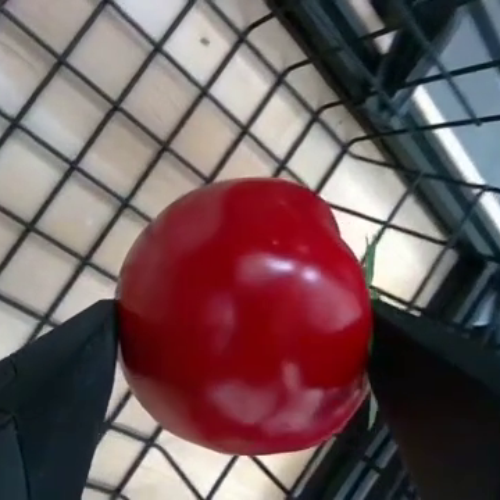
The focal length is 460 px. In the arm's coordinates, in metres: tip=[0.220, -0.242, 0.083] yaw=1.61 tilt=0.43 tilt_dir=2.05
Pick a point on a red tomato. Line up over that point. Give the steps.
Red tomato: pixel (243, 313)
Where the gripper would land: (250, 324)
Offset right in the image ≈ -0.011 m
Offset up in the image ≈ 0.009 m
Image right, in the arm's axes = (cos(yaw), sin(yaw)) = (cos(1.61), sin(1.61)) = (-0.039, 0.999)
Image up, in the arm's axes = (-sin(yaw), cos(yaw)) = (-0.999, -0.039)
Move = offset right × image right + offset up × image up = -0.011 × (-0.039, 0.999) + 0.009 × (-0.999, -0.039) = (-0.009, -0.011) m
Target = tip + move = (0.220, -0.242) + (-0.009, -0.011) = (0.211, -0.253) m
Length of the move = √((-0.009)² + (-0.011)²) = 0.014 m
Lined up before moving (within 0.02 m)? 0.014 < 0.02, so yes
